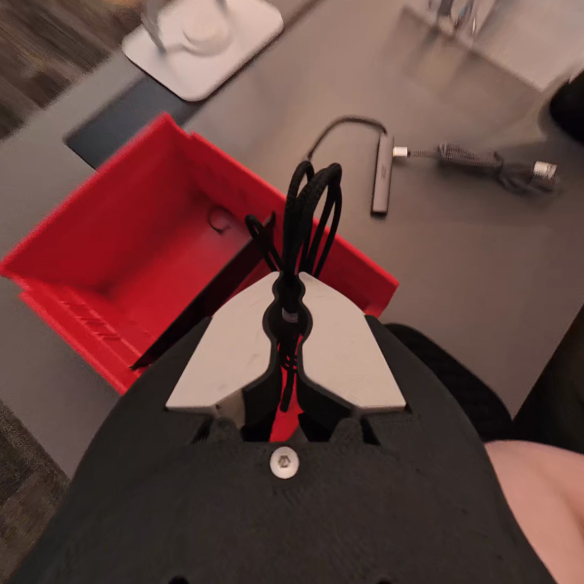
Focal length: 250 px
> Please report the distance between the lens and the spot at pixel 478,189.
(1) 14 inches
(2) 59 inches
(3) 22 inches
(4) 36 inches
(1) 14 inches
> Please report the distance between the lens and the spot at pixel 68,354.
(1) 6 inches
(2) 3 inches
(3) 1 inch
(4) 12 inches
(4) 12 inches
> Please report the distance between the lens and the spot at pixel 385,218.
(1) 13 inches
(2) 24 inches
(1) 13 inches
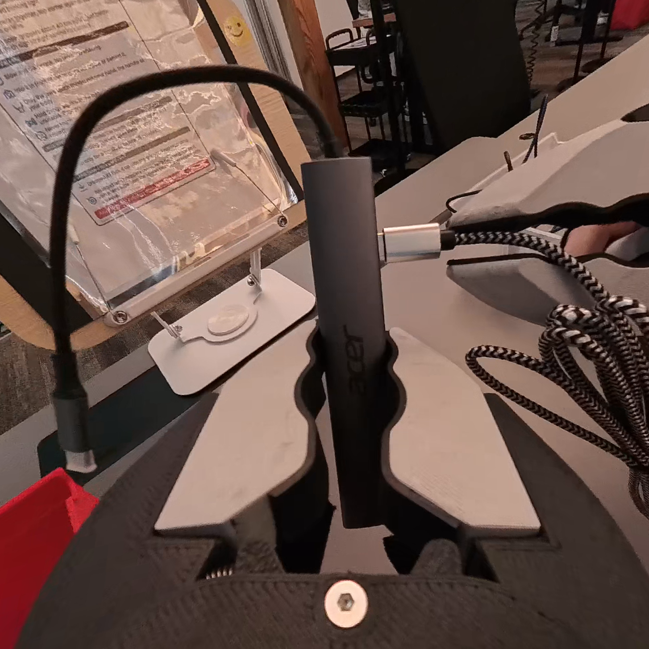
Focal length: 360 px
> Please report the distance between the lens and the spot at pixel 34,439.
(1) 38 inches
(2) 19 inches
(2) 19 inches
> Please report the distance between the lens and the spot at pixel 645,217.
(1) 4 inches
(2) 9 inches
(1) 4 inches
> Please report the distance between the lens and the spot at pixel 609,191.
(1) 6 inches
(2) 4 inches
(2) 4 inches
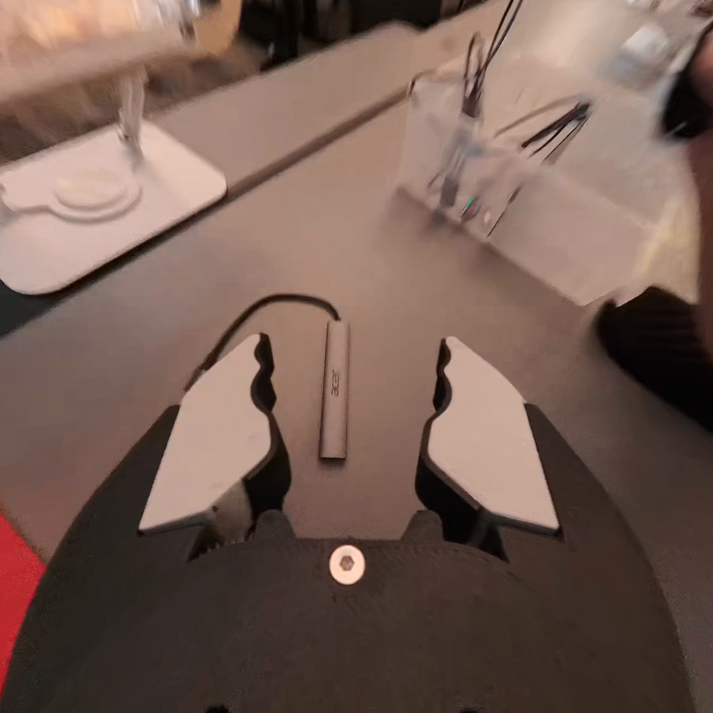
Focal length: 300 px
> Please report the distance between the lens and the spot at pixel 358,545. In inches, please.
2 inches
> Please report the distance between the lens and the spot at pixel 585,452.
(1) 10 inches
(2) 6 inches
(1) 10 inches
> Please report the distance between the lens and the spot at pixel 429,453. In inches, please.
3 inches
